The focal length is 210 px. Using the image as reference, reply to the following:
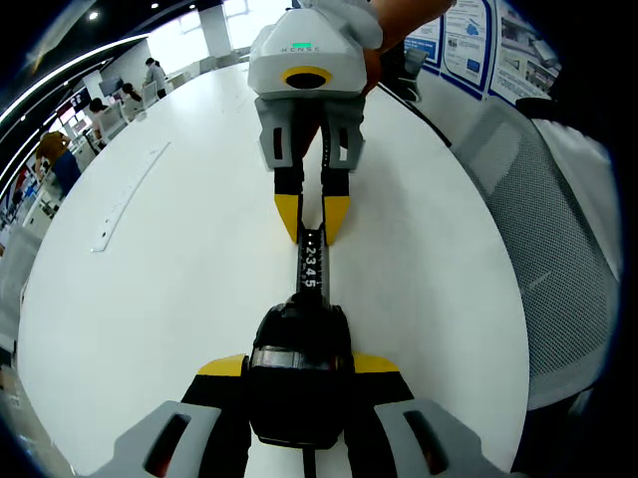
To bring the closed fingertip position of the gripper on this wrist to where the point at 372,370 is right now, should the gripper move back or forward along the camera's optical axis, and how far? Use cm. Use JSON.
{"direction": "back", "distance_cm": 3.2}

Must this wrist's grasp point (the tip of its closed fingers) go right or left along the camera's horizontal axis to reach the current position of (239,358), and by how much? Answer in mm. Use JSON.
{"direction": "left", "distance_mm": 38}

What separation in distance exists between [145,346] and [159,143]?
477mm

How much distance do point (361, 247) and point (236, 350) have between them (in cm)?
14.4

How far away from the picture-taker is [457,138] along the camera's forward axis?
287mm

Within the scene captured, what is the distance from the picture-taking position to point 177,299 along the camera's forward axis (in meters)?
0.178

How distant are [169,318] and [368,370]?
0.596ft

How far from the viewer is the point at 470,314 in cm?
15.1

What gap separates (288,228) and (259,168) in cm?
13.0

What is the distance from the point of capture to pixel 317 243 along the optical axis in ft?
0.633

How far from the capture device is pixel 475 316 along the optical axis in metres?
0.150

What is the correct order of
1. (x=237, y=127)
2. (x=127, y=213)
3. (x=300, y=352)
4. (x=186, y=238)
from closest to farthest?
(x=300, y=352) < (x=186, y=238) < (x=127, y=213) < (x=237, y=127)

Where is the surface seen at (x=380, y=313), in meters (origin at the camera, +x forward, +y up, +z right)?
(0.163, -0.050, 0.062)

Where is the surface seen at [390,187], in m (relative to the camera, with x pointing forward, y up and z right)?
(0.236, 0.080, 0.104)

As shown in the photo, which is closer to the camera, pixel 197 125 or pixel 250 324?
pixel 250 324

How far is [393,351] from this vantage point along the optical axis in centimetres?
14.6

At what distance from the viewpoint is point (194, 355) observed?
0.494ft

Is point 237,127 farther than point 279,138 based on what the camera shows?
Yes

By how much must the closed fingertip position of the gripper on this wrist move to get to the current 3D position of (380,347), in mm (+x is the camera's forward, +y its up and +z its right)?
(33, -16, 56)

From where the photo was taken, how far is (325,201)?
0.175 m

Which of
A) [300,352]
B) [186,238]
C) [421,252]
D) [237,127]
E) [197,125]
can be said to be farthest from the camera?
[197,125]

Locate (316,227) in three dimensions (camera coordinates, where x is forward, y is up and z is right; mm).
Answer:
(210, 26, 11)

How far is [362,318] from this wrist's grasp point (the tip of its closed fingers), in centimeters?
6.3

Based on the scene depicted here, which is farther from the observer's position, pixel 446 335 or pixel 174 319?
pixel 174 319

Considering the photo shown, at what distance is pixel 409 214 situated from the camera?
21.3 cm

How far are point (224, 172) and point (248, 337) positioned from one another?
0.739 feet

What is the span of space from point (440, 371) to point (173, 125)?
2.415 ft
